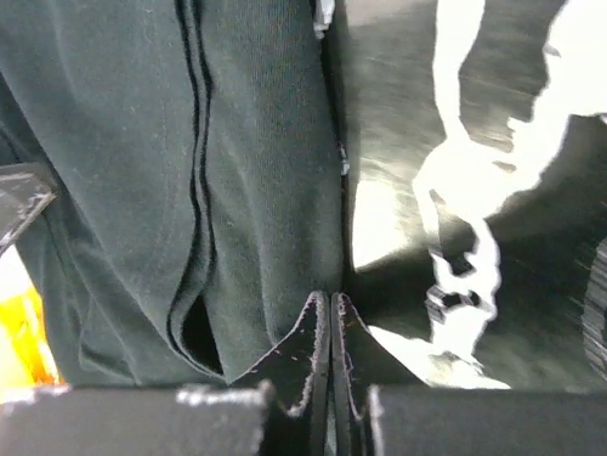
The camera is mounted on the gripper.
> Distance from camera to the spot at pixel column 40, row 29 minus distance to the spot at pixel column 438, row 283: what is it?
roughly 8.5 cm
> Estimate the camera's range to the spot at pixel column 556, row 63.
roughly 9.0 cm
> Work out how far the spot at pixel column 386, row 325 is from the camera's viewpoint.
roughly 14.0 cm
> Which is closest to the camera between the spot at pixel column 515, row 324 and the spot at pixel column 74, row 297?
the spot at pixel column 515, row 324
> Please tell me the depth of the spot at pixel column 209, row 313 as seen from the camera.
roughly 18.3 cm
